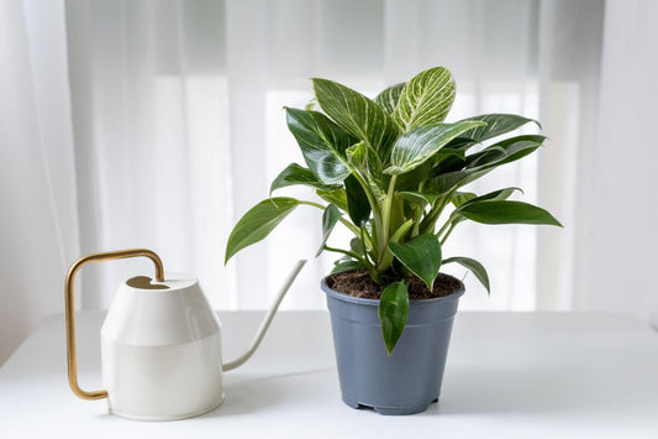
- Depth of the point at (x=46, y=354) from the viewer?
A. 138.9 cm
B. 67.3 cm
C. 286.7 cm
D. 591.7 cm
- A. 138.9 cm
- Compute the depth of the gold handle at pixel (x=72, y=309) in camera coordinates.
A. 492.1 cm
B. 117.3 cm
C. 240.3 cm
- B. 117.3 cm
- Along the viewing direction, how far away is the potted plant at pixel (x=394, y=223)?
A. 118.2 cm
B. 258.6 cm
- A. 118.2 cm
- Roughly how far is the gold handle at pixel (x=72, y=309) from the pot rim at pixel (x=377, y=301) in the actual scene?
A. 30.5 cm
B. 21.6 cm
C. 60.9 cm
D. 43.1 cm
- A. 30.5 cm
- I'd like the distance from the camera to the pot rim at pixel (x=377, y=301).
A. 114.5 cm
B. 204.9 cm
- A. 114.5 cm
